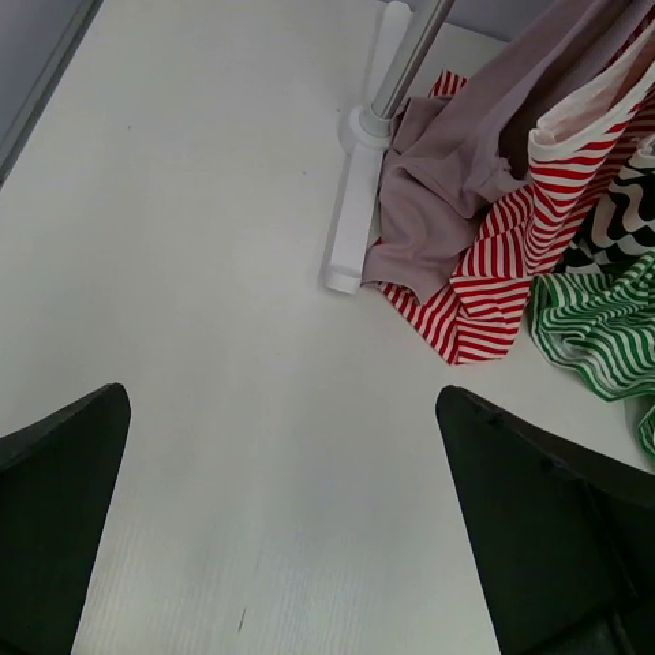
Would a 10 centimetres advance of the TCP along its approach vector fall short of the green-and-white striped garment at (642,333)? Write 1 for yes and 0 for no.
1
Figure out whether the green-and-white striped garment at (642,333) lies left or right of the hand.
right
